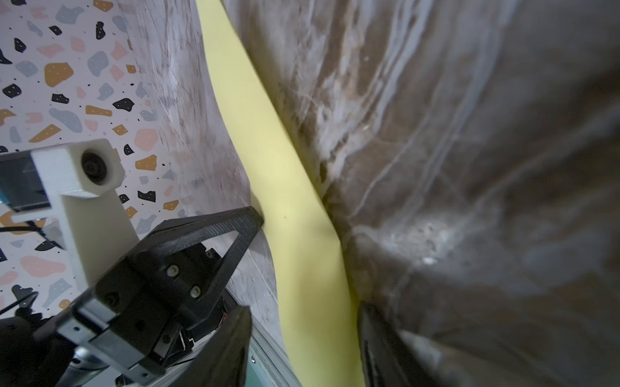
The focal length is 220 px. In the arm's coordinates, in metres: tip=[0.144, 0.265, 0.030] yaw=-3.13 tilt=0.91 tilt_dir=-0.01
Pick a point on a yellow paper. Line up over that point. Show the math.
Yellow paper: pixel (304, 214)
Where the gripper would land: (332, 297)
Offset right in the picture ≈ -0.022 m
Offset up in the picture ≈ 0.032 m
Picture right, in the arm's axes = (cos(yaw), sin(yaw)) = (cos(-3.13), sin(-3.13)) = (-1.000, -0.012)
Picture up, in the arm's axes = (-sin(yaw), cos(yaw)) = (0.012, -1.000)
Move = offset right × picture right + offset up × picture up = -0.022 × (-1.000, -0.012) + 0.032 × (0.012, -1.000) = (0.022, -0.032) m
New position = tip + move = (0.144, 0.265) + (0.022, -0.032) = (0.166, 0.233) m
Length of the move = √(0.022² + (-0.032)²) = 0.039 m
Lined up to begin with (within 0.02 m)? 0.039 ≥ 0.02, so no
